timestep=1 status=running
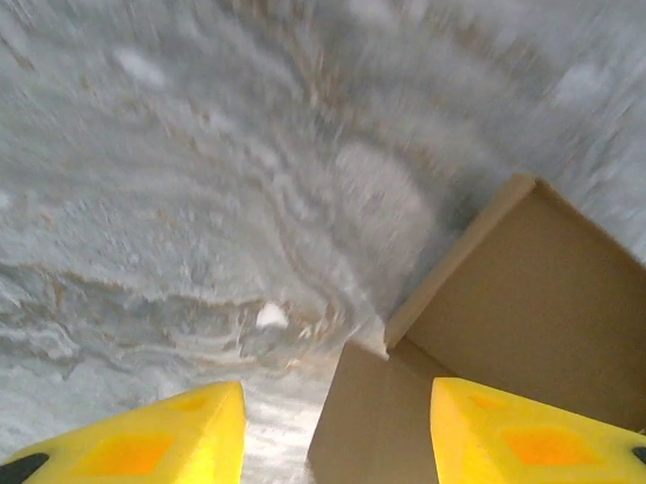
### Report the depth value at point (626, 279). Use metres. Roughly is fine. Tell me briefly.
Estimated at 0.33 m.

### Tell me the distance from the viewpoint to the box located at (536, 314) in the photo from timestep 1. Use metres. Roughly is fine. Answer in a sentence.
That's 0.33 m.

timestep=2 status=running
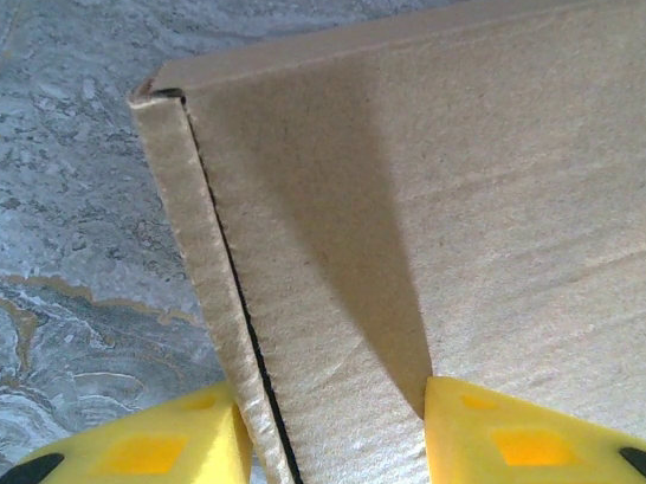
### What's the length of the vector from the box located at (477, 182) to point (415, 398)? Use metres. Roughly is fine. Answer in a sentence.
It comes to 0.04 m.

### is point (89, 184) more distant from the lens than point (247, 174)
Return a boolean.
true

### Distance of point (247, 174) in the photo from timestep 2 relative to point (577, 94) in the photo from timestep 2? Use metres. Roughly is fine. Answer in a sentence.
They're about 0.05 m apart.

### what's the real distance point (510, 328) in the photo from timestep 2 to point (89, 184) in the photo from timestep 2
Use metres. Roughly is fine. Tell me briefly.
Roughly 0.09 m in a straight line.

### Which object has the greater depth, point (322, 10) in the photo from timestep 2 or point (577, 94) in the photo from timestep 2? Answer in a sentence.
Point (322, 10) in the photo from timestep 2 is farther.

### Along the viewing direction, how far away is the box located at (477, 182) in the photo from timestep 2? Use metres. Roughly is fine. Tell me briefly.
Around 0.07 m.

